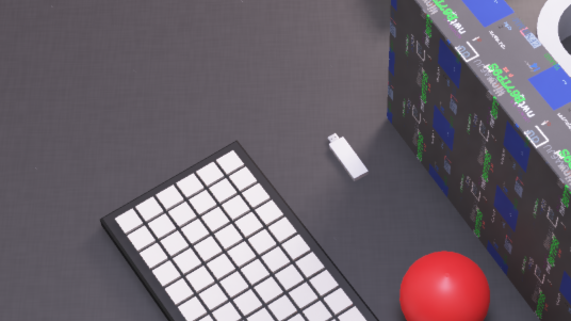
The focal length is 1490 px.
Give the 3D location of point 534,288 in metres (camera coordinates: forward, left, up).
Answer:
(1.109, -0.185, -0.095)

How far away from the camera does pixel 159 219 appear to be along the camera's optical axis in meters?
1.171

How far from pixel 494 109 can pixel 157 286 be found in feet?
0.985

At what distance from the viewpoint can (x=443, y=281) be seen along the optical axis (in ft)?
3.531

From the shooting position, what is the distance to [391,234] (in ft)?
3.854

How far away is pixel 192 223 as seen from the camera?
1.167m

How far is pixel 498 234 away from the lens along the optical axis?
3.692ft

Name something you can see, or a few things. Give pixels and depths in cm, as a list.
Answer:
- box [536, 170]: 100.5 cm
- ball [444, 295]: 107.3 cm
- keyboard [276, 320]: 112.2 cm

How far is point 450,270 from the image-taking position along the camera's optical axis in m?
1.081

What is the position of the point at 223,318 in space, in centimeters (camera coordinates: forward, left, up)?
(112.2, 4.7, -11.9)

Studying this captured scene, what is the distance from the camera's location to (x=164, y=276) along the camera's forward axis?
1.143 metres

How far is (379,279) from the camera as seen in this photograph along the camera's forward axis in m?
1.153
